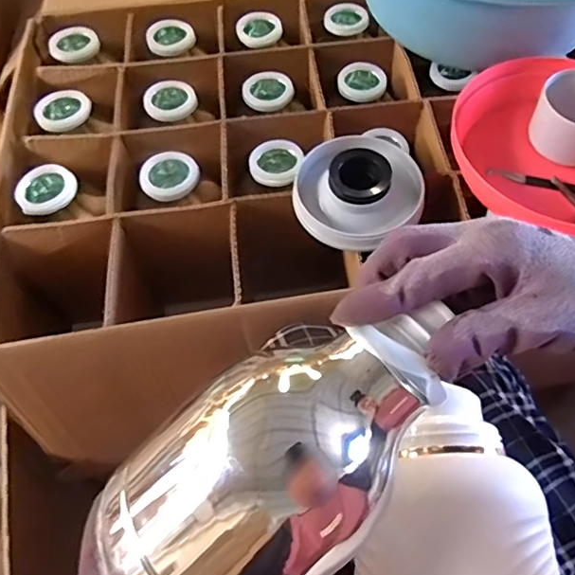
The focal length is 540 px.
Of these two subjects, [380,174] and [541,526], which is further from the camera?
[380,174]

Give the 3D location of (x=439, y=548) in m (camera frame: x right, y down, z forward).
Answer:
(0.087, 0.146, 0.304)

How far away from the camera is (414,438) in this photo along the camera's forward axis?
35.3cm

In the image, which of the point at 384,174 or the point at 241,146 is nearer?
the point at 384,174

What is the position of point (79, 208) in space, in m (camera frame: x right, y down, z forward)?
(-0.218, -0.085, 0.591)

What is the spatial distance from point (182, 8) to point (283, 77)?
189 mm

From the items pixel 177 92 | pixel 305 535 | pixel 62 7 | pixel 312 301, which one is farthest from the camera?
pixel 62 7

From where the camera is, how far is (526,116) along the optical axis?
1.818ft

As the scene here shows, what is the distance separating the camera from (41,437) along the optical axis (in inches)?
22.46

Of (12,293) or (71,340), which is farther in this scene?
(12,293)

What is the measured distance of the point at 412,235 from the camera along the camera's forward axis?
0.265m

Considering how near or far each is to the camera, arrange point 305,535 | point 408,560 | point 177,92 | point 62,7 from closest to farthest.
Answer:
1. point 305,535
2. point 408,560
3. point 177,92
4. point 62,7

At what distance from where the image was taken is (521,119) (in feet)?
1.815

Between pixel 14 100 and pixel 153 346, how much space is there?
14.48 inches

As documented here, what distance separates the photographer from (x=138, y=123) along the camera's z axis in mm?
635

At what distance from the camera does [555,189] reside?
1.677ft

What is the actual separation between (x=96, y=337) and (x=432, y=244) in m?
0.329

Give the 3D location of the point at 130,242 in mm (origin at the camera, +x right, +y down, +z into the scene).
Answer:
(-158, -47, 565)

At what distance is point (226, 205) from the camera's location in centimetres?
53.5

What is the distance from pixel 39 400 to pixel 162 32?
1.507 feet

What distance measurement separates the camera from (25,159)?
61.1 cm

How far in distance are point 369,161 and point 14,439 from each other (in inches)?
18.06

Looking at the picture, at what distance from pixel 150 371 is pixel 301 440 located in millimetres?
302
